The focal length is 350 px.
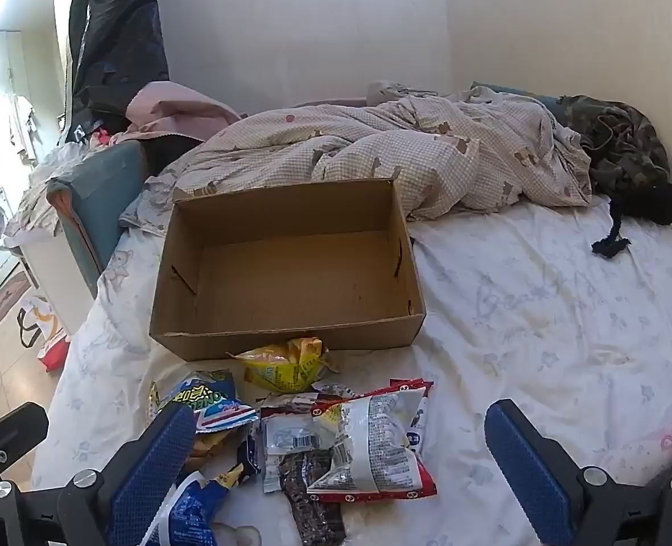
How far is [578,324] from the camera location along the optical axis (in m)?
0.355

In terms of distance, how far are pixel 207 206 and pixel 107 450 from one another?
0.314m

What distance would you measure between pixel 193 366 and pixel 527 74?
5.266ft

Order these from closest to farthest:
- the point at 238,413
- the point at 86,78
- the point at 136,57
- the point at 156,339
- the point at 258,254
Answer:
the point at 238,413
the point at 156,339
the point at 258,254
the point at 86,78
the point at 136,57

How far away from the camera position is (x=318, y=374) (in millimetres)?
336

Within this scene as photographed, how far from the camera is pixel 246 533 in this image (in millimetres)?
217

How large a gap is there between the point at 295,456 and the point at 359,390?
0.333ft

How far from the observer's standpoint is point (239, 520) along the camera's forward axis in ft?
0.746

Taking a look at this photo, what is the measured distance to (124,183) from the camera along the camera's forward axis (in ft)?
2.580

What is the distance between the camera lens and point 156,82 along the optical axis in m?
0.946

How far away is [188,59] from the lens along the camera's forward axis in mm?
1435

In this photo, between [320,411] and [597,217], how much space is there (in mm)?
726

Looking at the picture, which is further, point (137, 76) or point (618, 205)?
point (137, 76)

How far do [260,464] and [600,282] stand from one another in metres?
0.522

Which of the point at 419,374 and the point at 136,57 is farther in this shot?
the point at 136,57

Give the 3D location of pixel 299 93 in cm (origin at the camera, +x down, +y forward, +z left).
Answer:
(-93.2, 164.0, 19.1)

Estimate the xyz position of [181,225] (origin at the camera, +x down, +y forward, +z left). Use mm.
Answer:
(-64, 418, 198)

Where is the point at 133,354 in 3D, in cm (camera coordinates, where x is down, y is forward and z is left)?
(10.4, 40.3, 27.1)

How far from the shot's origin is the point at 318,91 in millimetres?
1651

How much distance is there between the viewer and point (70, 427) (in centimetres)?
30.3

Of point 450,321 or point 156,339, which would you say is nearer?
point 156,339

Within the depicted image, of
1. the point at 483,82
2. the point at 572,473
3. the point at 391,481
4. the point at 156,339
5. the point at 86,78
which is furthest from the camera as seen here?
the point at 483,82

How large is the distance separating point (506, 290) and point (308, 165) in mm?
467
